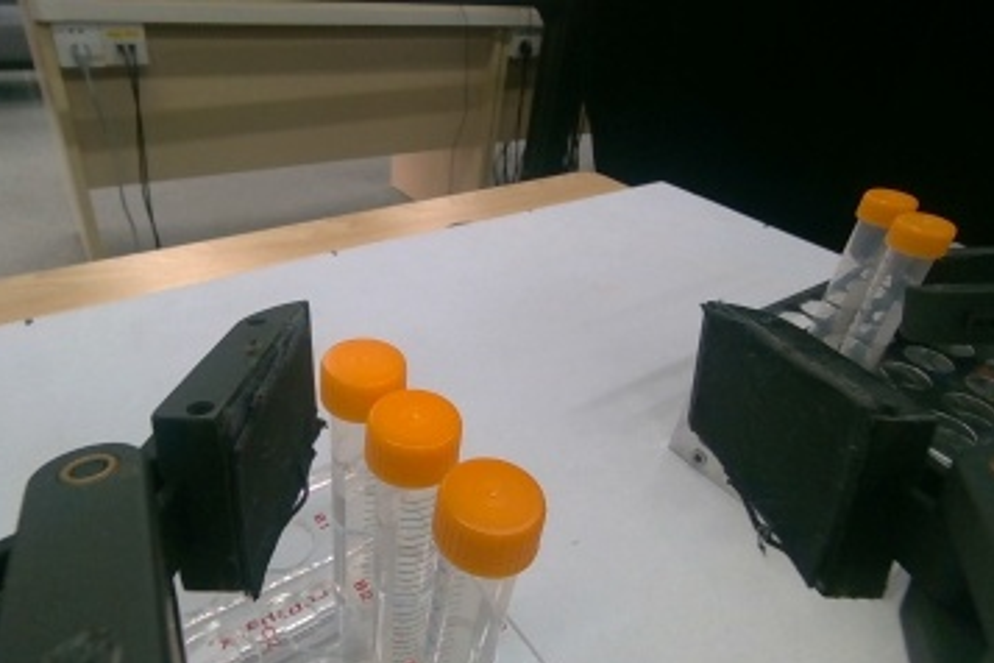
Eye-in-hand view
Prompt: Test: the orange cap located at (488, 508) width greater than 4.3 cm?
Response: no

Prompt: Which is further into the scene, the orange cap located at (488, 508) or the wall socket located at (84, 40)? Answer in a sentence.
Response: As for the orange cap located at (488, 508) and the wall socket located at (84, 40), the farther away is the wall socket.

